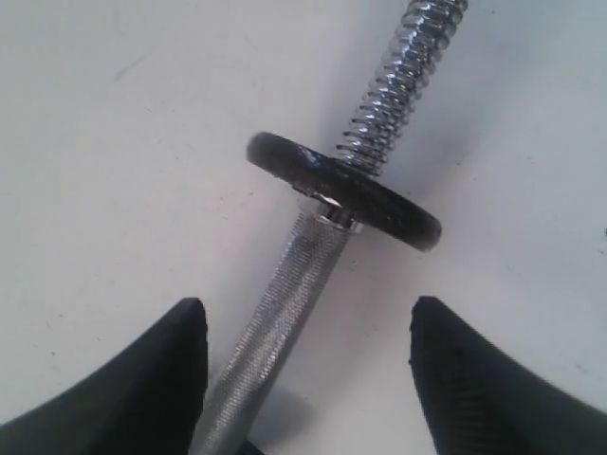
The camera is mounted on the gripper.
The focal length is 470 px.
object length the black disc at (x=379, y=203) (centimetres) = 8
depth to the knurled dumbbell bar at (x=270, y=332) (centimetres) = 19
